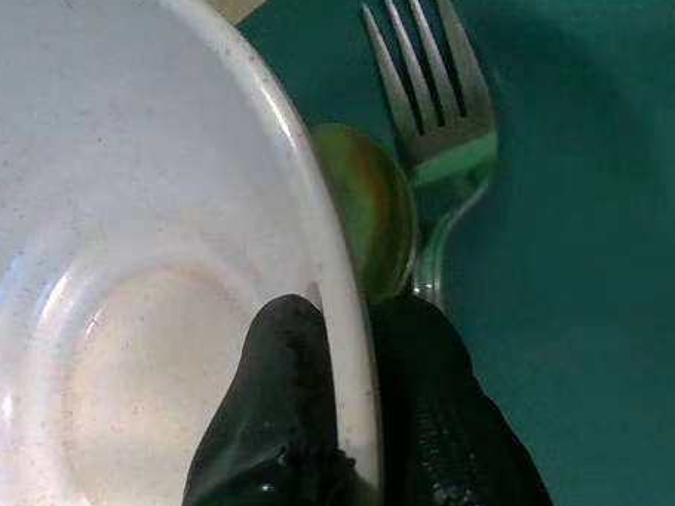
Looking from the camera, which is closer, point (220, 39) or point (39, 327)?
point (220, 39)

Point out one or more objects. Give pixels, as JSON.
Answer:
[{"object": "fork", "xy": [435, 85]}]

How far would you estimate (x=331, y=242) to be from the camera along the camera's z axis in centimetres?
6.8

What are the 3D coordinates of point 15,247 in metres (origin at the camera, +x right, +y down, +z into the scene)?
(-0.083, -0.002, 0.148)

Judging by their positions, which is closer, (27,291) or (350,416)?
(350,416)

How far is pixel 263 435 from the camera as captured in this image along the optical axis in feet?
0.208

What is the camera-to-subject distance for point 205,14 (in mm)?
80

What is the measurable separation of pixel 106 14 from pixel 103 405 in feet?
0.283

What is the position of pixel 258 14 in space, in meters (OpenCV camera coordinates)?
(-0.028, -0.085, 0.215)

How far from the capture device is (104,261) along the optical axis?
14.1 cm

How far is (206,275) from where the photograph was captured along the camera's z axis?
12.6cm

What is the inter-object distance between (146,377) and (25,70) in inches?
2.81

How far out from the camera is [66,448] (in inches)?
5.61

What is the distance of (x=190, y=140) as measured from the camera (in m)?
0.117

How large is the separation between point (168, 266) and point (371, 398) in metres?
0.080

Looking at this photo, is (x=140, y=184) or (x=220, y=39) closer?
(x=220, y=39)

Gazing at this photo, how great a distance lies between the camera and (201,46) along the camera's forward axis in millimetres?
84

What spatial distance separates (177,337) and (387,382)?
0.231 feet
